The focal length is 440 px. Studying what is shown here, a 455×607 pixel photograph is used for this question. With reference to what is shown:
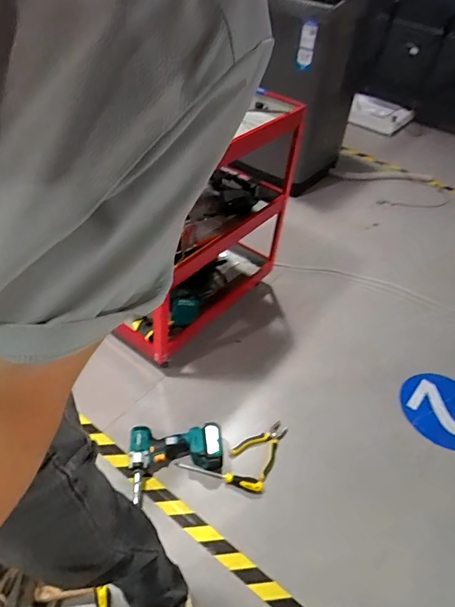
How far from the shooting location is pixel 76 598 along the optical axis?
983 mm

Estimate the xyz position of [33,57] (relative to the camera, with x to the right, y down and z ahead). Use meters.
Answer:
(-0.063, -0.080, 0.145)

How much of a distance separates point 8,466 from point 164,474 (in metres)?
1.00

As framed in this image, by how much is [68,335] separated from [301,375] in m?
1.39

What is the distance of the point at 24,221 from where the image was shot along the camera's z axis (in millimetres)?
166

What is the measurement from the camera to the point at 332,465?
1.28m

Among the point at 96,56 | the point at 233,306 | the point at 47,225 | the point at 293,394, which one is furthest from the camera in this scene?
the point at 233,306

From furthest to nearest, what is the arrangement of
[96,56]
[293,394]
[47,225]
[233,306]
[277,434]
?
[233,306]
[293,394]
[277,434]
[47,225]
[96,56]

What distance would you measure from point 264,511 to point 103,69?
3.916 ft

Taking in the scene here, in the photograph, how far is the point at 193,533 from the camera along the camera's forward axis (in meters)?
1.10

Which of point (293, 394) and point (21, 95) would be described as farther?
point (293, 394)

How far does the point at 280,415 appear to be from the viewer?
1.38m

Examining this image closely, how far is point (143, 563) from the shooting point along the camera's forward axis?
767 millimetres

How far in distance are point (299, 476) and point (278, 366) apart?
40.2 cm

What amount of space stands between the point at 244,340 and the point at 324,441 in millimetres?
463

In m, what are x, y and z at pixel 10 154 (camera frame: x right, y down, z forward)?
(-0.079, -0.054, 0.161)

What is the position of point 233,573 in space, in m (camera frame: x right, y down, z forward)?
(0.015, 0.644, 1.055)

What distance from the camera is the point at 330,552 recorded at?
1.11 m

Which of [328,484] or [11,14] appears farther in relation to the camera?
[328,484]

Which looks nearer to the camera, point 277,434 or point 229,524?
point 229,524

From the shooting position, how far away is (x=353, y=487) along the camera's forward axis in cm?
123.5

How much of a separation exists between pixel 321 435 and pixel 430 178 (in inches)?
67.77

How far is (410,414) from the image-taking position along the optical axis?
1.38 metres
